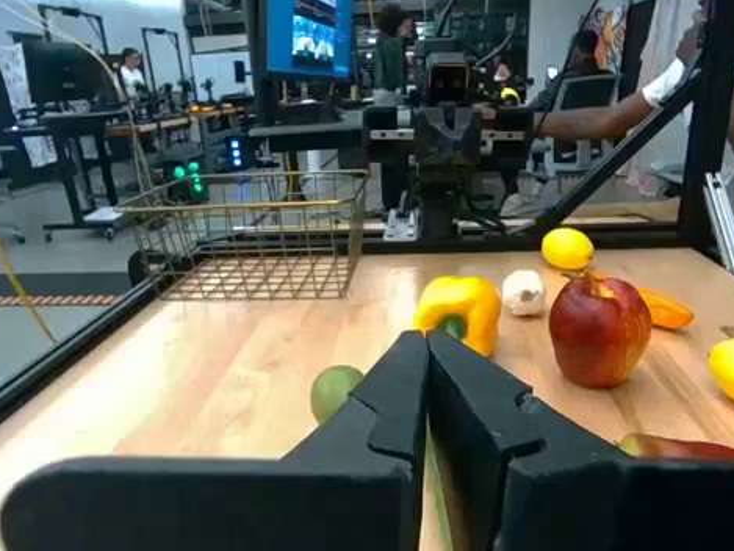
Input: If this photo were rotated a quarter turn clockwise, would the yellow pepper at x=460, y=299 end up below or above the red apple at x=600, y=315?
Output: above
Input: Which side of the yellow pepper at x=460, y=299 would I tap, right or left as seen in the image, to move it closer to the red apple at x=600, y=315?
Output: left
